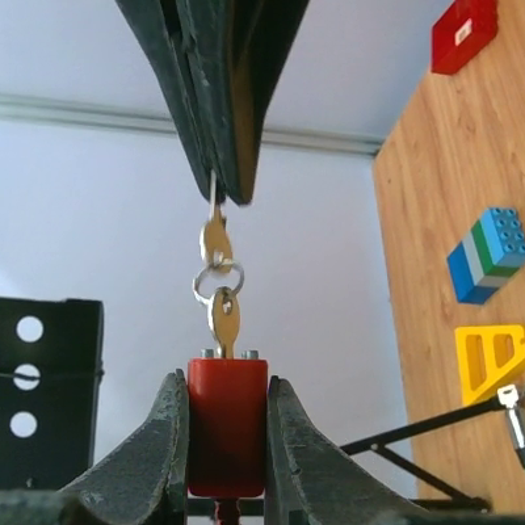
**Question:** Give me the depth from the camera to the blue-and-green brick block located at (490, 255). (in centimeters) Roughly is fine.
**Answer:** 60

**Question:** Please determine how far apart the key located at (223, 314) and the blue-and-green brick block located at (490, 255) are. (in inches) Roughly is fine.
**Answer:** 21

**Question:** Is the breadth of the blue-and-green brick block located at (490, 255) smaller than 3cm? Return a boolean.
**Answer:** False

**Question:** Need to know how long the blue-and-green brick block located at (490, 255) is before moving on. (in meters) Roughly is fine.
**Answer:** 0.10

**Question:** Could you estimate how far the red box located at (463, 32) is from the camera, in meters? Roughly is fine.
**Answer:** 0.68

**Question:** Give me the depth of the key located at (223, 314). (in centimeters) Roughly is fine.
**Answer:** 14

